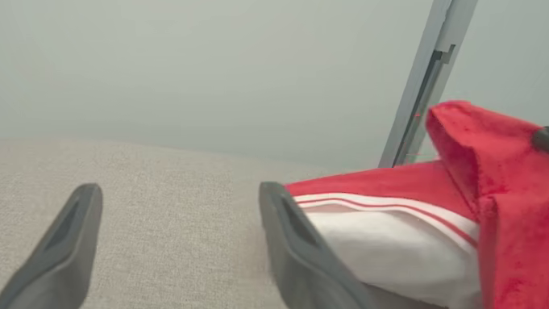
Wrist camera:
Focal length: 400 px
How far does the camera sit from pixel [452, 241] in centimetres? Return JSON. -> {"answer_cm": 26.3}
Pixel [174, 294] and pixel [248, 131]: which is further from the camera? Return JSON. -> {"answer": "pixel [248, 131]"}
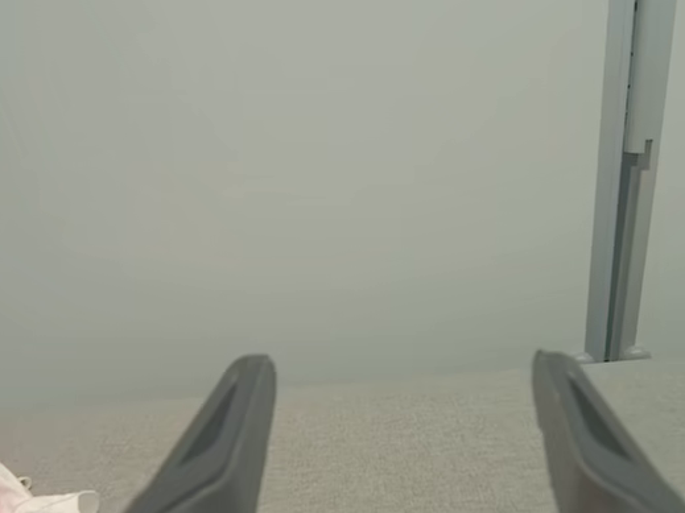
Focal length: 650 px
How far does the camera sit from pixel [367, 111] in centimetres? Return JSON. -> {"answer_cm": 69.9}
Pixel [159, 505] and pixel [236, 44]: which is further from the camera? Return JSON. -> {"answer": "pixel [236, 44]"}
